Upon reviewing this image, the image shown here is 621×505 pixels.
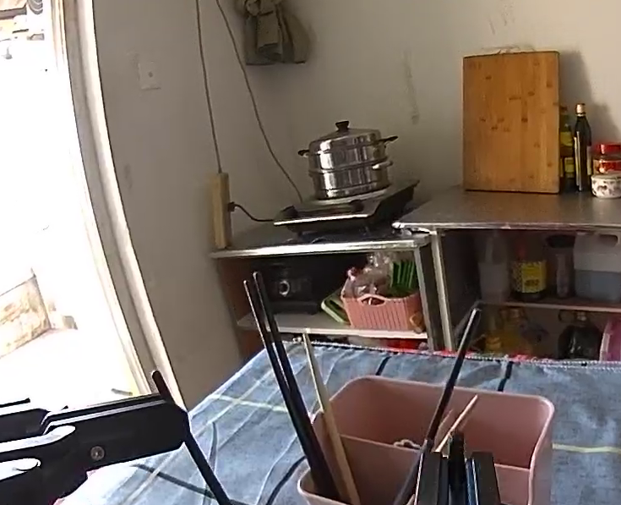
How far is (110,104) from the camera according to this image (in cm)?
136.5

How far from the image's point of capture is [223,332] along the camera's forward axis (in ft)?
5.58

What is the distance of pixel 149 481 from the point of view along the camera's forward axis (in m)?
0.52

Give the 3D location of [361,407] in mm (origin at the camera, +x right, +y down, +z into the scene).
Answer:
(34, 109, 356)

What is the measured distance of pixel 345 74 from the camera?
176.7cm

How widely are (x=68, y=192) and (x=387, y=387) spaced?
1.42 m

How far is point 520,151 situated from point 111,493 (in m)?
1.39

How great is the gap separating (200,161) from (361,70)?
618 mm

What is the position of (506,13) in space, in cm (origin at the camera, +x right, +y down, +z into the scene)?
(54.9, -76.6, 141.9)

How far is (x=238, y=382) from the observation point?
69.6 centimetres

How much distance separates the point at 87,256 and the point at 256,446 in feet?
3.87

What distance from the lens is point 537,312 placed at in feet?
4.98

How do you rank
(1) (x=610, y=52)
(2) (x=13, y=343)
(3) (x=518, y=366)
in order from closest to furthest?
(3) (x=518, y=366)
(1) (x=610, y=52)
(2) (x=13, y=343)

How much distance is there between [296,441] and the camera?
0.53 meters

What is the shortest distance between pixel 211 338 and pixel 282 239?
0.41 meters

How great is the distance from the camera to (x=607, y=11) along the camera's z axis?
4.072ft

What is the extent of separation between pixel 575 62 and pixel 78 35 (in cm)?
145.1

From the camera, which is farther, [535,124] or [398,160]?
[398,160]

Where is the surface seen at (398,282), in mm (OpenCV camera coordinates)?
(238, 82, 1397)

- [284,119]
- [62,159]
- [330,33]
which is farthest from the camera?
[284,119]

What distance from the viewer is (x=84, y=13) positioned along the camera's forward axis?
128.5cm

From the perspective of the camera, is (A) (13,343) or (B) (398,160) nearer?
(B) (398,160)

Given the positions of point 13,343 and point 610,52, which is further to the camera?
point 13,343
